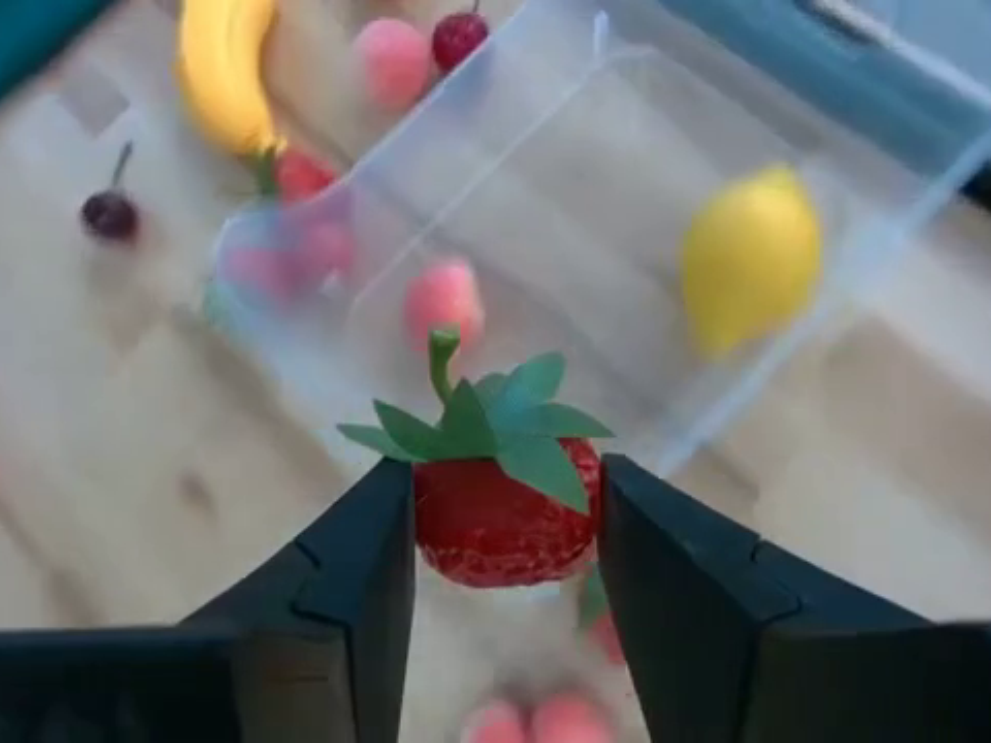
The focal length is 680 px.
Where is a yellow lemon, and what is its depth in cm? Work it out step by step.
Pixel: (752, 240)
Edge pixels: (716, 196), (781, 326)
Size in the image = √((781 − 716)² + (326 − 196)²) = 145 px
True size ≈ 4.6 cm
Depth = focal length × true size ÷ size in the image = 680 × 4.6 ÷ 145 = 21.6 cm
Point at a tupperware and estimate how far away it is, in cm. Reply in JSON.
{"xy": [628, 102], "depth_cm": 26.3}
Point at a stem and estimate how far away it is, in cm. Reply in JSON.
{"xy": [126, 147], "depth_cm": 30.9}
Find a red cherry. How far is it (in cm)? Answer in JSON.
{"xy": [449, 40], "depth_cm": 26.6}
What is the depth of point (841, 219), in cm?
23.8
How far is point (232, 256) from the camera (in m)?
0.201
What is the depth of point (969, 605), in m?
0.210
